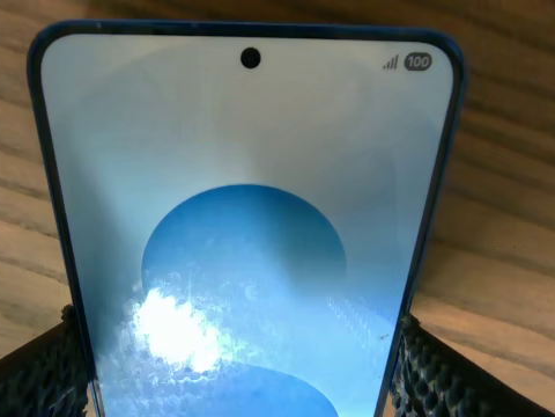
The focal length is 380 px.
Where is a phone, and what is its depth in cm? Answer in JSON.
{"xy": [245, 139], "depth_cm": 6.3}
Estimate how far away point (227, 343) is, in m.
0.082
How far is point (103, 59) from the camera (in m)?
0.058
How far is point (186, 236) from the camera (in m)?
0.071
